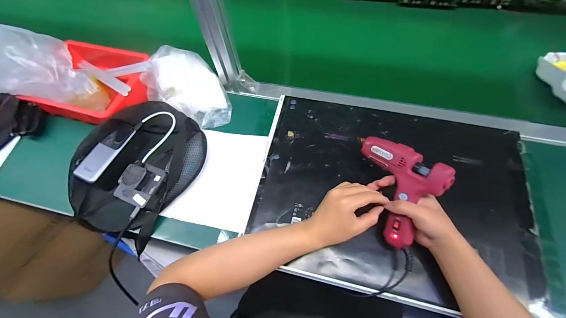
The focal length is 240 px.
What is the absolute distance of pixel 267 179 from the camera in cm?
47.1

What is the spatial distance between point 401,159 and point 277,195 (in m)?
0.224

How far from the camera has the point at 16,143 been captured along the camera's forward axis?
544mm

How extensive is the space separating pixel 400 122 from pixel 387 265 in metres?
0.288

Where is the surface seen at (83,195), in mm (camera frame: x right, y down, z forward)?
(-390, 72, 467)

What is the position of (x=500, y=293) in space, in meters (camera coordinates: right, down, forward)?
(0.296, 0.183, 0.325)

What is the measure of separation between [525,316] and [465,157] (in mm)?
268

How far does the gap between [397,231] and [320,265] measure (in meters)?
0.136

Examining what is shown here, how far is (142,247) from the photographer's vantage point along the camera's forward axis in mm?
461

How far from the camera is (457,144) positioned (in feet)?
1.586

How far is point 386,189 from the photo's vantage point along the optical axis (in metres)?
0.404

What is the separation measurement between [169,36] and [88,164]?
1.045 m

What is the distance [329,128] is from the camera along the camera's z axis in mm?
514

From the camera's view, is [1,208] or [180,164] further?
[1,208]

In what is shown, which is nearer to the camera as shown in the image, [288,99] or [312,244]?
[312,244]

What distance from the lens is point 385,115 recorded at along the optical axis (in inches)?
20.18

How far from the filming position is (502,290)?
327mm

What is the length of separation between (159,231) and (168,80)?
1.034 ft

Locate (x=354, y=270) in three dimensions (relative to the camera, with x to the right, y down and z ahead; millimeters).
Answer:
(118, 185, 394)

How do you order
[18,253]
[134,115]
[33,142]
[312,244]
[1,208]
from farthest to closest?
1. [18,253]
2. [1,208]
3. [33,142]
4. [134,115]
5. [312,244]

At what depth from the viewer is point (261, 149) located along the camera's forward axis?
0.494m

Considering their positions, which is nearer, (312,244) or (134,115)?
(312,244)

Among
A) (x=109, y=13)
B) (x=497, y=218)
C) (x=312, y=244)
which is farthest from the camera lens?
(x=109, y=13)
